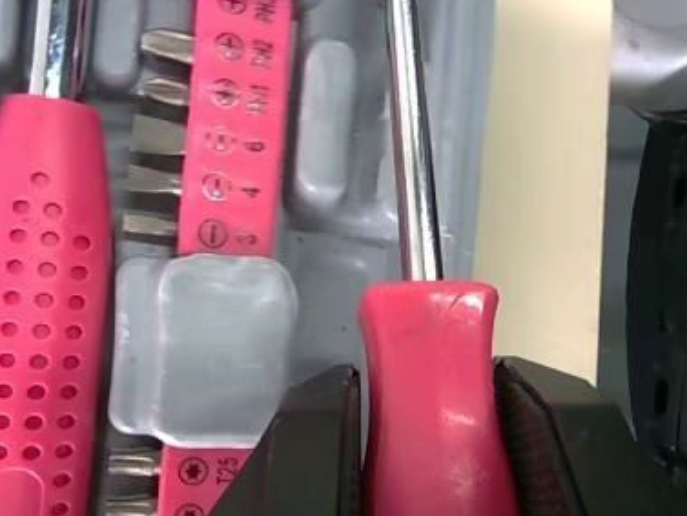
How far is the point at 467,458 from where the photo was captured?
7.9 cm

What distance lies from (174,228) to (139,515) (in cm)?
4.5

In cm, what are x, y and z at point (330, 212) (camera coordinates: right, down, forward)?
(-0.2, -0.7, 12.2)

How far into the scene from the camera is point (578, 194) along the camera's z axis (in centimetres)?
17.2

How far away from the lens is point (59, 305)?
0.356ft

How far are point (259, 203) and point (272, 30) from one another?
0.094 feet

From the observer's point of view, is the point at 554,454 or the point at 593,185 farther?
the point at 593,185

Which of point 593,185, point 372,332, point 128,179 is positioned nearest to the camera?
point 372,332

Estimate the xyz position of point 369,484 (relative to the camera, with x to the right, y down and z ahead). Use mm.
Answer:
(3, 26, 80)

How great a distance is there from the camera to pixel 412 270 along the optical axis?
0.330ft

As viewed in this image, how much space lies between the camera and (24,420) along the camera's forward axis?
0.105m

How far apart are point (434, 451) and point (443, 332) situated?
0.015 m

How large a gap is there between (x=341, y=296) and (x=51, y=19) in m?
0.061

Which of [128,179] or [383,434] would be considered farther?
[128,179]

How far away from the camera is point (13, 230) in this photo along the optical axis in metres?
0.108

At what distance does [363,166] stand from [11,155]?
54mm

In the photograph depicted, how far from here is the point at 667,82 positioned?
0.254 m

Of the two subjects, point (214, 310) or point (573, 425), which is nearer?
point (573, 425)

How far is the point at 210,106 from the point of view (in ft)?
0.383

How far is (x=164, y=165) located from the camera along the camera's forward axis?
0.120 meters

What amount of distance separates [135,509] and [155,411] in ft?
0.053

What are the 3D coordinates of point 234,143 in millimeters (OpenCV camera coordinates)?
(-17, -18, 117)

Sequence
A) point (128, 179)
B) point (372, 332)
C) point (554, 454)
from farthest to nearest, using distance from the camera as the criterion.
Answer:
point (128, 179) > point (372, 332) > point (554, 454)
